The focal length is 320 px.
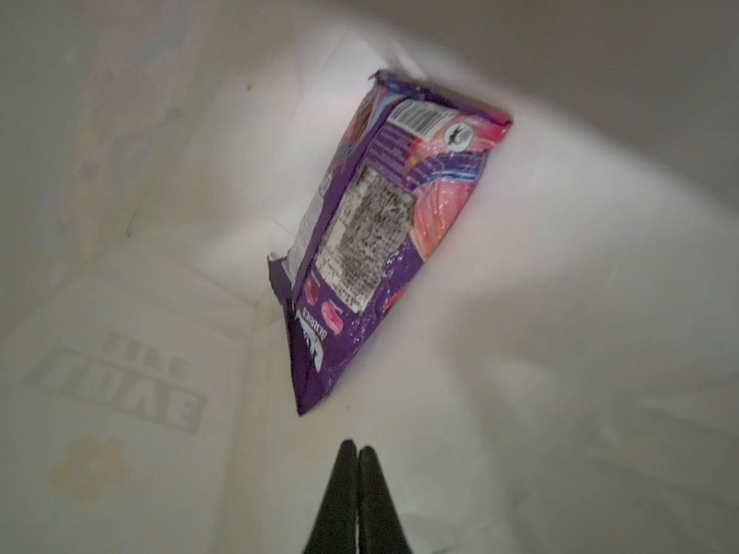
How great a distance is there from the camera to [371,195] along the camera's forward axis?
0.521ft

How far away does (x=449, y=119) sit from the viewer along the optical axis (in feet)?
0.446

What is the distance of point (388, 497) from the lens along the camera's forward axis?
0.236 feet

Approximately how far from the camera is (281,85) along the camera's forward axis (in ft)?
0.640

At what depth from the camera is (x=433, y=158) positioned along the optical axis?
13.7cm

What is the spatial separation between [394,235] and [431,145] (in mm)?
40

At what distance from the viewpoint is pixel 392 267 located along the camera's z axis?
0.151 meters

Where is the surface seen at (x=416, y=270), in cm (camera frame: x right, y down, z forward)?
(2.1, -0.3, 15.1)

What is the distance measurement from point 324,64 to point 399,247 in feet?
0.387

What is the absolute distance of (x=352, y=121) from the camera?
7.18 inches

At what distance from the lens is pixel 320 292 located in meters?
0.181

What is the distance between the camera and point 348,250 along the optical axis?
0.168 metres

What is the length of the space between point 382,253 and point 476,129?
6.3 centimetres

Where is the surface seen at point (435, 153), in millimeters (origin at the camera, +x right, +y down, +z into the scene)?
(28, -49, 137)

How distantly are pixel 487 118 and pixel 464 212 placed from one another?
0.132 ft

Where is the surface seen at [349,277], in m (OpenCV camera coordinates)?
(-0.011, 0.000, 0.167)

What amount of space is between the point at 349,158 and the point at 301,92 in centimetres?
6.2
